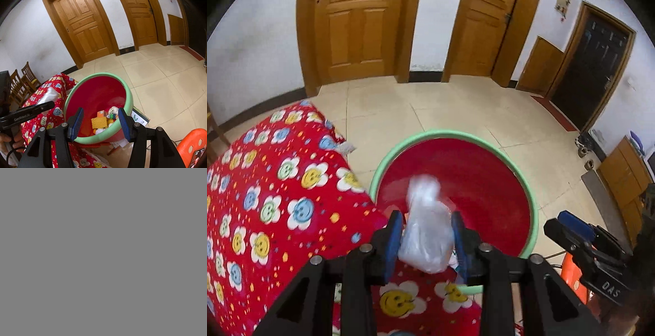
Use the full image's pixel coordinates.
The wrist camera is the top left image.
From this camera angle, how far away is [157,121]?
1.710ft

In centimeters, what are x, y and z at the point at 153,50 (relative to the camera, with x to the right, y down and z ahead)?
(112.0, -82.7, 130.5)

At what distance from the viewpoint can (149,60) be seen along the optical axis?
1.119 metres

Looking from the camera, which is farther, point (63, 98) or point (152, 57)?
point (152, 57)

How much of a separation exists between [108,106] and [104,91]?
113 millimetres

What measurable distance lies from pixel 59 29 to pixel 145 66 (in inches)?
66.42

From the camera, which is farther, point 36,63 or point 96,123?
point 36,63

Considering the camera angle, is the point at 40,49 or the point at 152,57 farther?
the point at 40,49

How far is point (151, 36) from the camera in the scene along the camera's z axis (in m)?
1.407

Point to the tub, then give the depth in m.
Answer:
[129,93], 0.189 m

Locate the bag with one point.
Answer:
(49, 95)

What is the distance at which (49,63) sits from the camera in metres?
1.553

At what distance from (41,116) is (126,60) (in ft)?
4.676

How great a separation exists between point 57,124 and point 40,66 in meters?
2.126

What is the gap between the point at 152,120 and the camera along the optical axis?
1.792 ft

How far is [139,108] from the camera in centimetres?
68.2

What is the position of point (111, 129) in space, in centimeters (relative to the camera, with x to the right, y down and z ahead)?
(1.8, 8.1, 14.3)

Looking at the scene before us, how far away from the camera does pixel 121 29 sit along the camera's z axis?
117.5cm

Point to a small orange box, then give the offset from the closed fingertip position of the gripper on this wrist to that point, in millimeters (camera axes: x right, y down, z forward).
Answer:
[101, 114], offset (-1, 93, 263)

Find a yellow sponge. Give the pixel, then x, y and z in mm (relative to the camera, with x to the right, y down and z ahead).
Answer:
[99, 122], at (-13, 164, 364)

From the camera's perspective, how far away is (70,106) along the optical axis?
11.69 inches

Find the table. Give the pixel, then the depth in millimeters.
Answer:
[57,82], 350 millimeters
